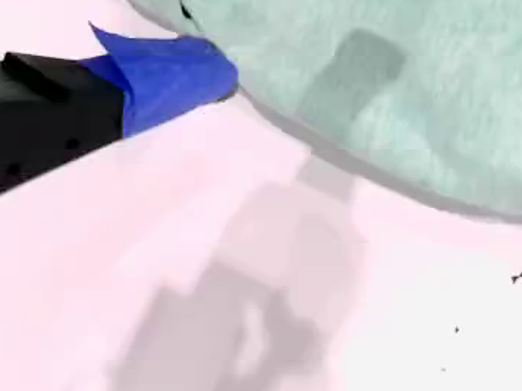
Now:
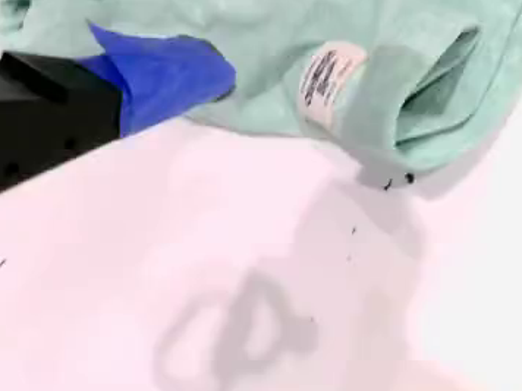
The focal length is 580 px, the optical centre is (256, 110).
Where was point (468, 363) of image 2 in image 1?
out of view
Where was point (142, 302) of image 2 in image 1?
[91, 359]
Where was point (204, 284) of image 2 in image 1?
[187, 359]
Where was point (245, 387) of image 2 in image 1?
out of view
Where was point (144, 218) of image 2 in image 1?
[122, 247]
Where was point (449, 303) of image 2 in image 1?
out of view
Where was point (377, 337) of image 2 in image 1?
out of view
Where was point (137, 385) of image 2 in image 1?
out of view
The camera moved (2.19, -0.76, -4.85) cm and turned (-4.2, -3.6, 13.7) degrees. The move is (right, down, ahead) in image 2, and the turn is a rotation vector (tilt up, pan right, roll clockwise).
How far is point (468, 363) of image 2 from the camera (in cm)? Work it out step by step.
Match in image 1: out of view, so can't triangulate
Depth ≈ 13.2 cm
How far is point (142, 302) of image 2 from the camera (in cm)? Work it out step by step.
Match in image 1: (91, 359)
Lens distortion: small
With the camera's turn undone = (91, 359) rotated by (4.2, 3.6, -13.7) degrees = (189, 334)
Parallax in x = 189 - 142 = 47 px
Pixels from centre = 189 - 256 = -67 px
Depth = (focal length * move right - pixels from centre * move ahead) / parallax = (580 * 2.19 - (-67) * (-4.85)) / 47 = (1270.2 - 324.95) / 47 = 945.25 / 47 = 20.1 cm
